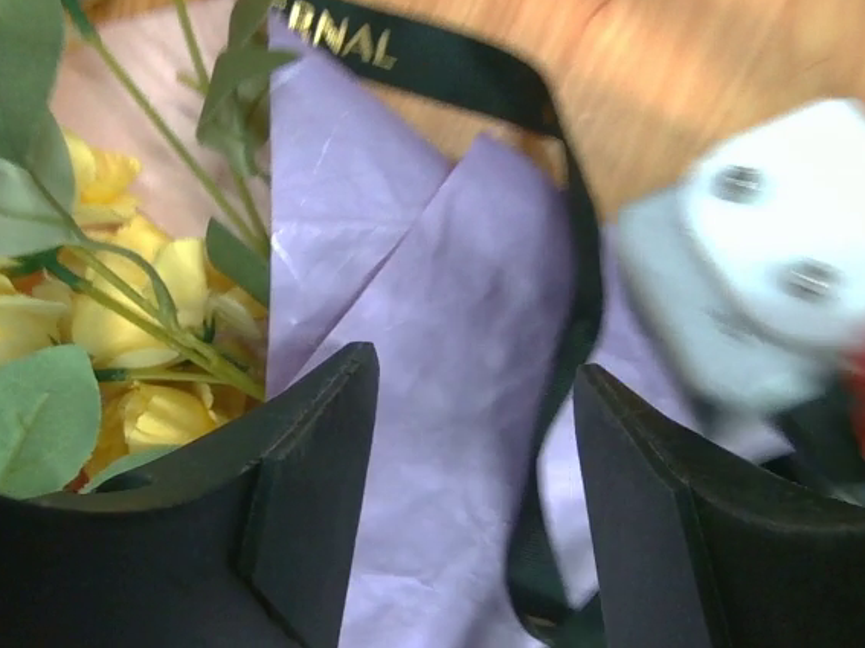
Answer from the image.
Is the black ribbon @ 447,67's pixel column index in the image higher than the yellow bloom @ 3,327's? yes
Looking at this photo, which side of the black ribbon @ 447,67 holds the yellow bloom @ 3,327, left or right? left
